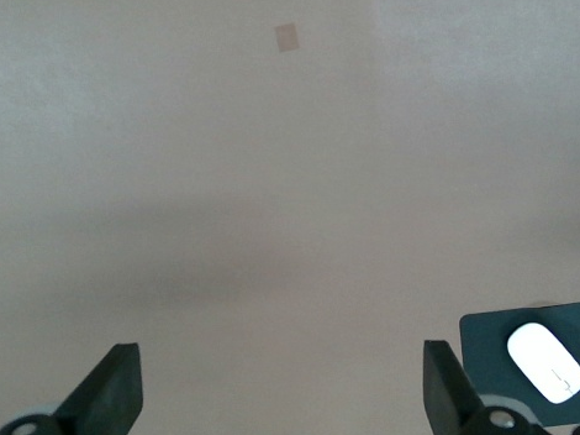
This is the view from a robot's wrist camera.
What gripper opening do I need for the white mouse? Measure in mm. Tell me briefly. Answer: The width across the white mouse works out to 57 millimeters.
Camera distance of the white mouse? Measure in mm. Tell me briefly. Answer: From the lens, the white mouse is about 574 millimeters away.
